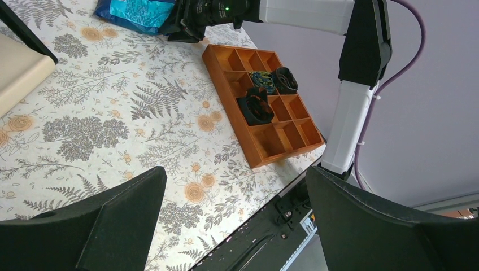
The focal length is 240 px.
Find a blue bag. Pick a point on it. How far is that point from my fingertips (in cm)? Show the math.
Where the fingertips would meet: pixel (237, 168), depth ≈ 14.9 cm
Blue bag: pixel (140, 15), depth ≈ 58.2 cm
Forward = object depth - fingertip depth = 58.2 - 14.9 = 43.3 cm
Right of the fingertips ≈ -24.0 cm
Down from the fingertips ≈ -31.6 cm
Distance = √(forward² + right² + down²) = √(43.3² + (-24.0)² + (-31.6)²) = 58.7 cm
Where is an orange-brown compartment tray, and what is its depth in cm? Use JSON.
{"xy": [273, 141], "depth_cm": 64.2}
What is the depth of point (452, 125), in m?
0.620
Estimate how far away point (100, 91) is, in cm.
47.7
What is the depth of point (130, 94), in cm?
51.0
